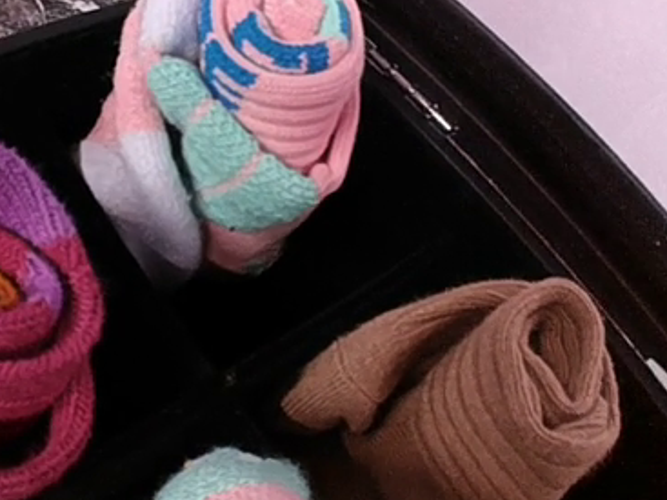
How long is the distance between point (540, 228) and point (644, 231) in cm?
2.7

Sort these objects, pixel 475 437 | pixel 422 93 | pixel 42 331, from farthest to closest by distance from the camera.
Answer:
pixel 422 93 > pixel 475 437 > pixel 42 331

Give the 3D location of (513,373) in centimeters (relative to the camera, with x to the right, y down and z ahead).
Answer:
(3.1, 2.1, 10.1)

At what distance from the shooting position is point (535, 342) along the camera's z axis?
0.115m

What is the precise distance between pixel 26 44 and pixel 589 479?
0.172 m

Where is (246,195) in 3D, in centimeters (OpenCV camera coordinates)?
(-1.7, -1.1, 12.1)

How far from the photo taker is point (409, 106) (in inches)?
6.07

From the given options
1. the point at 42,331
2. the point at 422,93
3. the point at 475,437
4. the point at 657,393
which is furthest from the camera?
the point at 422,93

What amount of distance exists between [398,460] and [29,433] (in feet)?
0.247

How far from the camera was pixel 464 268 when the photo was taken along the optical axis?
0.153m

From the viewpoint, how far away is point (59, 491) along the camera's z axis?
0.330ft

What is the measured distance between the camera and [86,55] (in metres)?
0.136

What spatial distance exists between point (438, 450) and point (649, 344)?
6.2cm

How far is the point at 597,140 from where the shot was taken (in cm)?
14.5

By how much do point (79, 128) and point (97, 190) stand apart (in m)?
0.027

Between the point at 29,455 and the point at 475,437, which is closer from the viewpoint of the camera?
the point at 29,455

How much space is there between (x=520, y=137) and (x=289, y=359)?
7.8 cm

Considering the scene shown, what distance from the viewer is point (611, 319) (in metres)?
0.141

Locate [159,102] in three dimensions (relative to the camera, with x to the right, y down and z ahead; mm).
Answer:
(-34, -29, 117)

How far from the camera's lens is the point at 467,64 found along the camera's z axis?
6.05 inches

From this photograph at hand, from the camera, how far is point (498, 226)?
0.478ft

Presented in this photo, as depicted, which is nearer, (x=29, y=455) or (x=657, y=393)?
(x=29, y=455)

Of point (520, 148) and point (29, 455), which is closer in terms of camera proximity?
point (29, 455)
